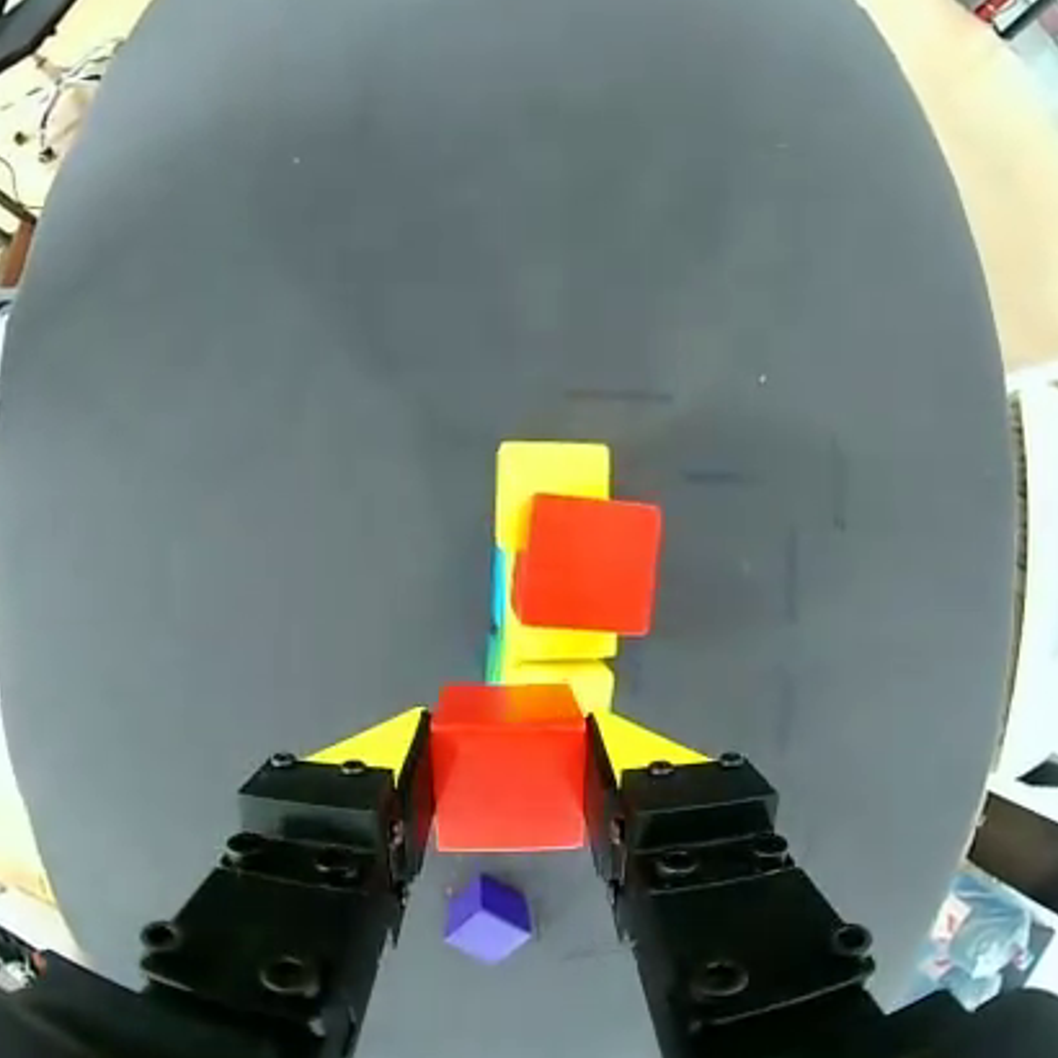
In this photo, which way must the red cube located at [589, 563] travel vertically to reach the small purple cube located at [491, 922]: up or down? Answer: down
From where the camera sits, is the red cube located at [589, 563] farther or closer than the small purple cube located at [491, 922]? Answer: closer
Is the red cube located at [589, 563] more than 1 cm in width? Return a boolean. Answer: true
